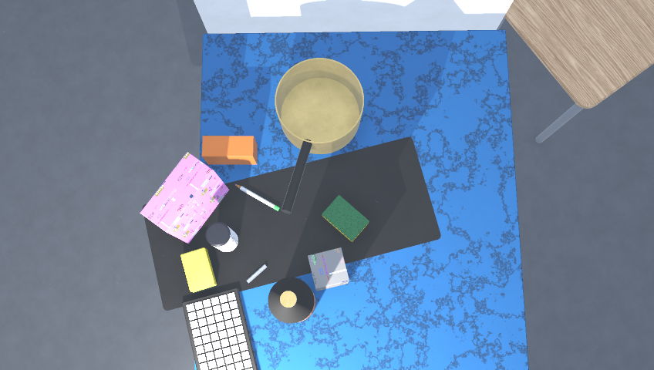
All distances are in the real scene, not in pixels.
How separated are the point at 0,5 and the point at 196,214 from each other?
1686mm

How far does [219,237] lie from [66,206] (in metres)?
1.247

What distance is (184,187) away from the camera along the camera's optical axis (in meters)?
1.346

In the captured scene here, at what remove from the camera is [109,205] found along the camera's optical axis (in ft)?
7.962

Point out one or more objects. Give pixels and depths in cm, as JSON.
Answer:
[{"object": "pencil", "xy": [257, 197], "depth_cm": 155.2}]

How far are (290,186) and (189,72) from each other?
4.118 ft

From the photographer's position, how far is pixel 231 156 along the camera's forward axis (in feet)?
4.909

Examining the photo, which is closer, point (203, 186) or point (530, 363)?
point (203, 186)

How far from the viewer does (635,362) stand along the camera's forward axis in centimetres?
231.2

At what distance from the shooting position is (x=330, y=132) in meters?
1.587

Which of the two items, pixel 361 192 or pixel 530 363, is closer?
pixel 361 192

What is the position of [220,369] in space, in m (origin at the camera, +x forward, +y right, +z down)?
(1.470, -0.234, 0.408)

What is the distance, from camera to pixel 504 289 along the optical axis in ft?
4.981

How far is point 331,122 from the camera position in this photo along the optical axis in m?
1.592

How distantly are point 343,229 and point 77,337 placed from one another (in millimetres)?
1301

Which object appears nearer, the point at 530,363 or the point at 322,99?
the point at 322,99

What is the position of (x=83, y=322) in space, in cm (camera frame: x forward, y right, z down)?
(234.6, -85.8, 48.5)

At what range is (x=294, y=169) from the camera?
1446 mm
